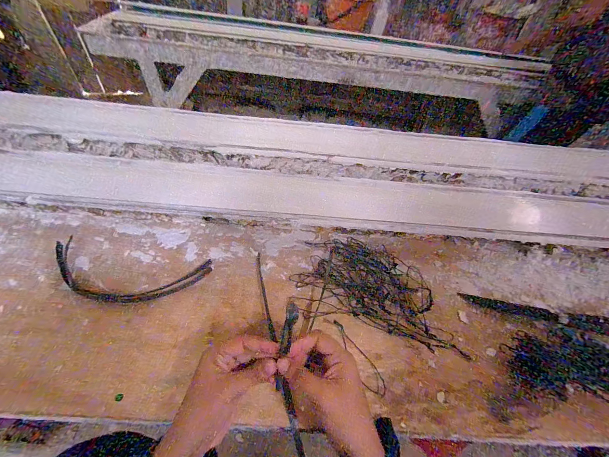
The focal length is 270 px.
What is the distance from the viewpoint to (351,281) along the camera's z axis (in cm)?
43.6

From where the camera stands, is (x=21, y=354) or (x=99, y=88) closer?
(x=21, y=354)

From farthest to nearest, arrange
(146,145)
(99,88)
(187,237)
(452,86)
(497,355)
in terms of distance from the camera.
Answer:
(99,88), (452,86), (146,145), (187,237), (497,355)

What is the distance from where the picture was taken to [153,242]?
456 millimetres

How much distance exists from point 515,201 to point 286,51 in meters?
1.15

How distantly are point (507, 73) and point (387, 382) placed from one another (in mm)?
1552

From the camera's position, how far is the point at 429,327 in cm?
39.8

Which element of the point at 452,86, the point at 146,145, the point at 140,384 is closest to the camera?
the point at 140,384

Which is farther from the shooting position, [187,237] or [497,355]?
[187,237]

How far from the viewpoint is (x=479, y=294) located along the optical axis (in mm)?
454

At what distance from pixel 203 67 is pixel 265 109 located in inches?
13.35

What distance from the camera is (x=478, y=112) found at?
53.22 inches

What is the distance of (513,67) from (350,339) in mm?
1530

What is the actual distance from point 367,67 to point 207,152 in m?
1.07

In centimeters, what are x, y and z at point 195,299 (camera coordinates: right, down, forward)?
(-15.9, 10.4, 39.2)

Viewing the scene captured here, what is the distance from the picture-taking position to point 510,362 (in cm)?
36.4

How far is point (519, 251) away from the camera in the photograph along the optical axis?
0.51 m

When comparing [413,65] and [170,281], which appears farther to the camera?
[413,65]

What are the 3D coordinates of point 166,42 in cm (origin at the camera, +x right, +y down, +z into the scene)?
(-62.1, -83.5, 120.5)

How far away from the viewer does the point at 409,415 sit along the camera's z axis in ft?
1.08

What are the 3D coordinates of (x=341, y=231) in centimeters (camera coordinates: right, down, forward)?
(7.1, 0.6, 51.1)

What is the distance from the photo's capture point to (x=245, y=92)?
4.450ft

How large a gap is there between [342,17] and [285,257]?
168.5 centimetres
